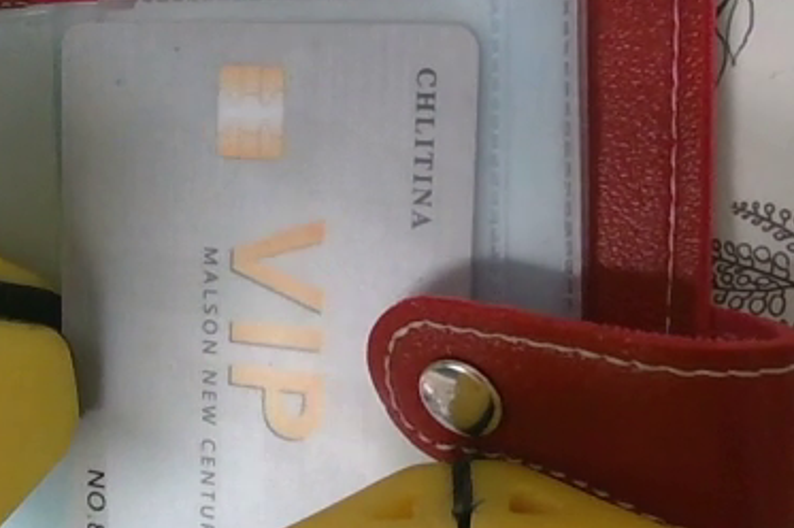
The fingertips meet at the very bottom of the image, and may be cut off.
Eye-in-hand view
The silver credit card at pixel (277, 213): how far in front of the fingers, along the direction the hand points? Approx. 0.017 m.
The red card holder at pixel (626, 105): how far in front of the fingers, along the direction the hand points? Approx. 0.012 m.
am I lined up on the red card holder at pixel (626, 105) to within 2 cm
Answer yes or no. No.
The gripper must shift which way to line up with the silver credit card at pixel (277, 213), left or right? Left, judging by the image.
